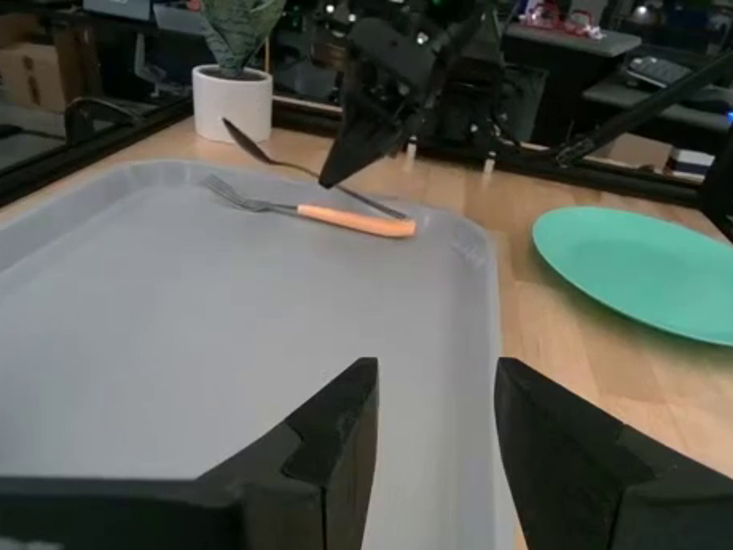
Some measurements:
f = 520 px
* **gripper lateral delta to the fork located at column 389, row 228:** 1.1 cm to the left
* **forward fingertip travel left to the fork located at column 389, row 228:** 38.5 cm
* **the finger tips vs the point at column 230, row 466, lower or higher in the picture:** higher
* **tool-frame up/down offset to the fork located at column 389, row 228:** 5.6 cm down
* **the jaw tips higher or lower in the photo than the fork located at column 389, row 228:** lower
